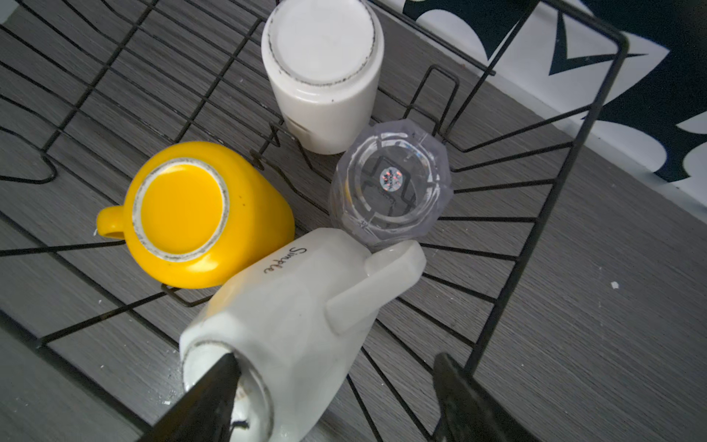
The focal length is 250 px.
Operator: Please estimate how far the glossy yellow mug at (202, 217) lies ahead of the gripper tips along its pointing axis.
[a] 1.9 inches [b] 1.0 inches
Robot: [a] 1.9 inches
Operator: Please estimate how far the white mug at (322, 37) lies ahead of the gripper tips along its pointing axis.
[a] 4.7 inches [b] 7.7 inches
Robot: [a] 4.7 inches
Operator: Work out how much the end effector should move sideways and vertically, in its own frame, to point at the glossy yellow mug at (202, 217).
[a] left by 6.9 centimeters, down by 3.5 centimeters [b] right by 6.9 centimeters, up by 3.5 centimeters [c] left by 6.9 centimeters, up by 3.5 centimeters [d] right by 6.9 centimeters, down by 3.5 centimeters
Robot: [c] left by 6.9 centimeters, up by 3.5 centimeters
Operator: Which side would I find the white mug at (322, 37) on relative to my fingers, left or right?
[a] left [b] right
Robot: [a] left
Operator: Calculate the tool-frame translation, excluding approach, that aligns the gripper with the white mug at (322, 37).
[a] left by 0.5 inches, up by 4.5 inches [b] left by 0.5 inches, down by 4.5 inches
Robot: [a] left by 0.5 inches, up by 4.5 inches
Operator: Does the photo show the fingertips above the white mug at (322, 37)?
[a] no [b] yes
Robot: [a] no
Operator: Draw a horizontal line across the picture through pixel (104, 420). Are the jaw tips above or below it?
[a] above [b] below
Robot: [a] above
